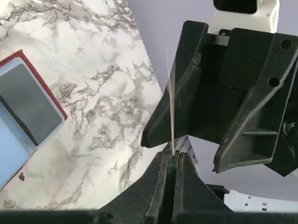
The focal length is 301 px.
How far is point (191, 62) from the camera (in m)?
0.24
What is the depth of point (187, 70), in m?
0.24
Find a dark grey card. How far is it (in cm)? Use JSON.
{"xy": [24, 102], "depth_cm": 34.5}
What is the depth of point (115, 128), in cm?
52.9
